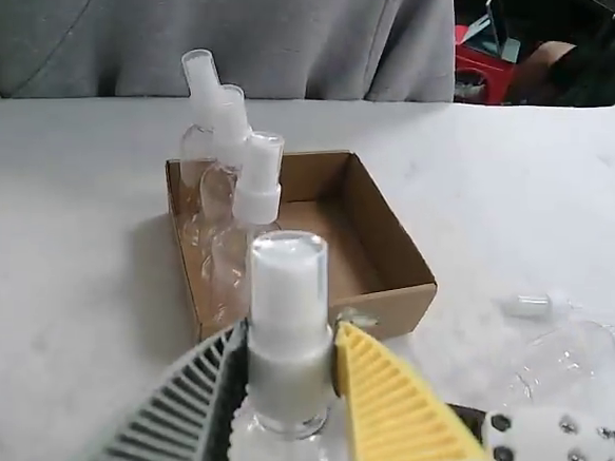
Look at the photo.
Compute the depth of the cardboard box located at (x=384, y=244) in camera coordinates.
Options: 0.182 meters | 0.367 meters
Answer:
0.367 meters
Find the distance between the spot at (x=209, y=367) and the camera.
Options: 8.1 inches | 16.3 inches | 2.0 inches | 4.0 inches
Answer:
4.0 inches
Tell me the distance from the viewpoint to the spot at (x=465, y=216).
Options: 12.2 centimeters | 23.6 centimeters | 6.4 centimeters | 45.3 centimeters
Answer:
45.3 centimeters
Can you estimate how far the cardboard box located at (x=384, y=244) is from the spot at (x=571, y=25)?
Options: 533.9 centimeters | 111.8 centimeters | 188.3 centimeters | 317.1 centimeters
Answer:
188.3 centimeters
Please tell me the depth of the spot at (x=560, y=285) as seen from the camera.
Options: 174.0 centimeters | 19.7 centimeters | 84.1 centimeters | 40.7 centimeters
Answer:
40.7 centimeters
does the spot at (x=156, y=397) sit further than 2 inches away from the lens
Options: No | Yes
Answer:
Yes
